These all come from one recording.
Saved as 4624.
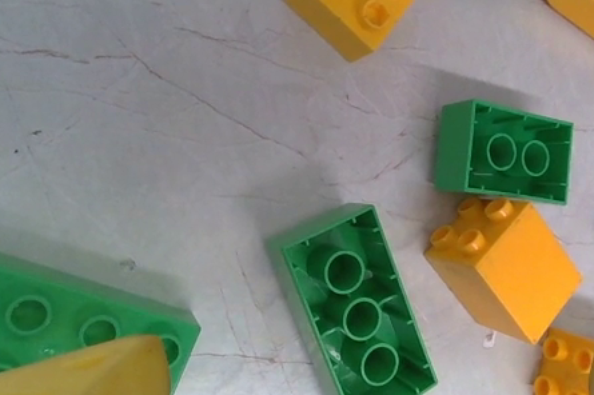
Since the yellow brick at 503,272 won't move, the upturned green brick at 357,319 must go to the right in the image to meet it.
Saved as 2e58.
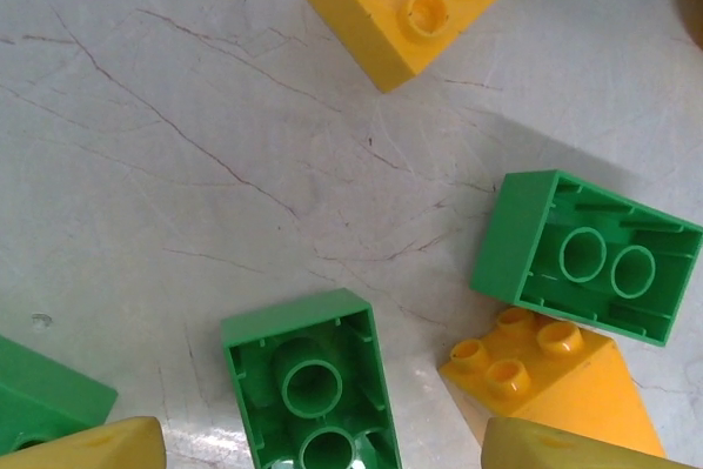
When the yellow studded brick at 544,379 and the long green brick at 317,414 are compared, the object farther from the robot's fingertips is the yellow studded brick.
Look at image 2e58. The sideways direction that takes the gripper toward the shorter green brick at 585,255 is right.
